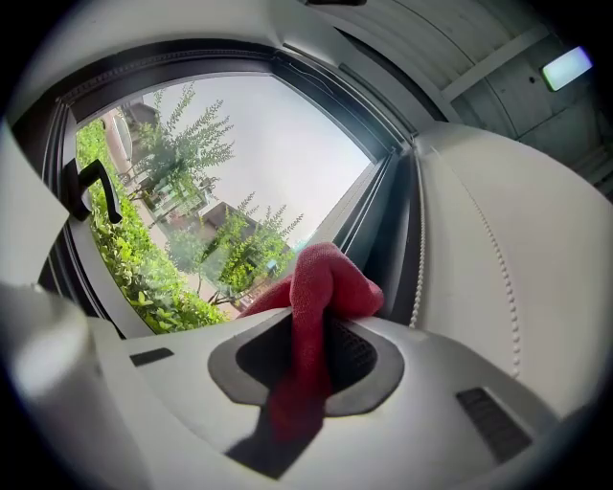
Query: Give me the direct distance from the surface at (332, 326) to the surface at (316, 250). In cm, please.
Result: about 5.3 centimeters
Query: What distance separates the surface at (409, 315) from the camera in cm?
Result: about 10.6 centimeters
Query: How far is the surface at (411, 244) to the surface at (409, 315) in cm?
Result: about 8.6 centimeters
